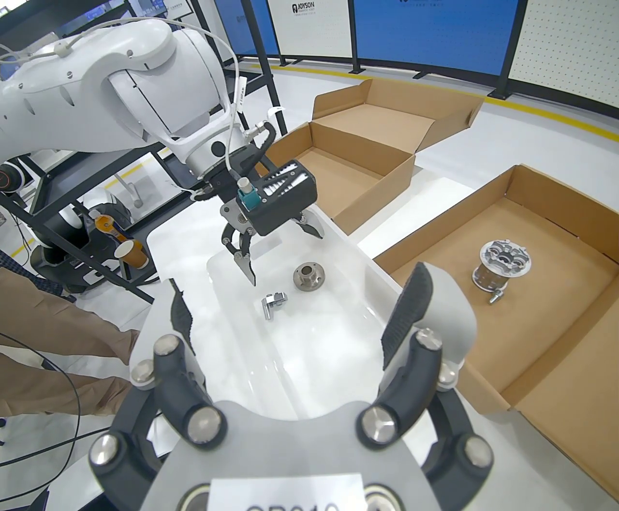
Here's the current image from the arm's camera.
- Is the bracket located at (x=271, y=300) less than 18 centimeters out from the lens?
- nope
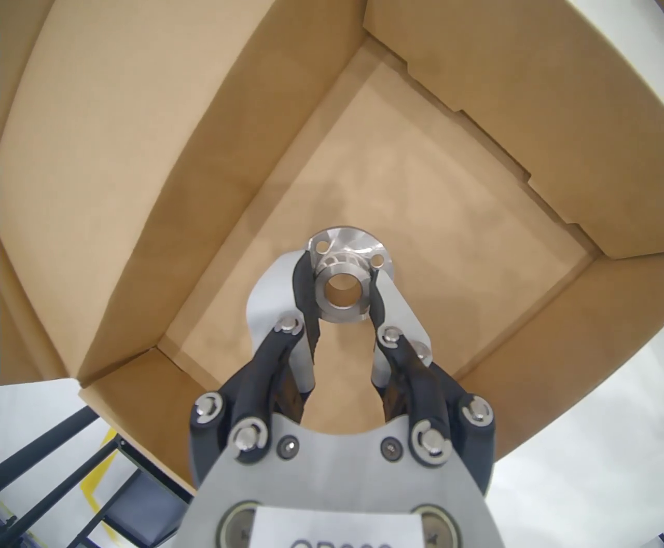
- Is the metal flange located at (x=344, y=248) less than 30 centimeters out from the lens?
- yep
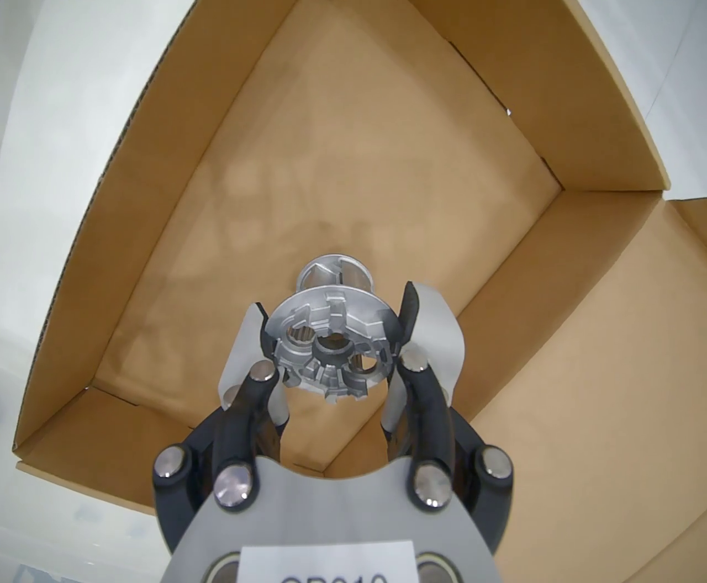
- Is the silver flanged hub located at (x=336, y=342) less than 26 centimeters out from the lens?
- yep
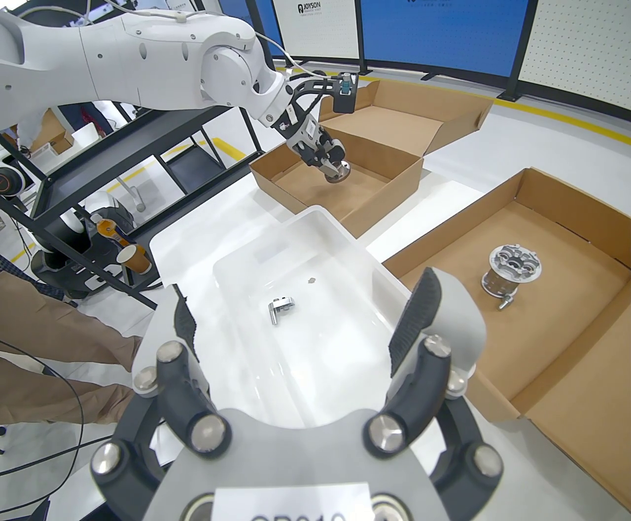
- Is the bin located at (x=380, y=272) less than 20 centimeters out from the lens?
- nope
